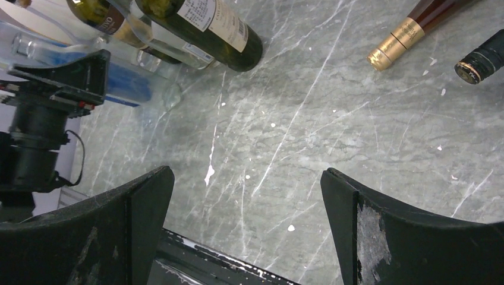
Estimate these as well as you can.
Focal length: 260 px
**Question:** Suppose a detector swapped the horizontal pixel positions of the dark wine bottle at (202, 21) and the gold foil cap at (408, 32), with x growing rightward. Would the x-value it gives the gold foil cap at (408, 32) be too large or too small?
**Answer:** Too small

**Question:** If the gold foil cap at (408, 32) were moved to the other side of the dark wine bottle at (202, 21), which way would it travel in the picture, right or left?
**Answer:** Left

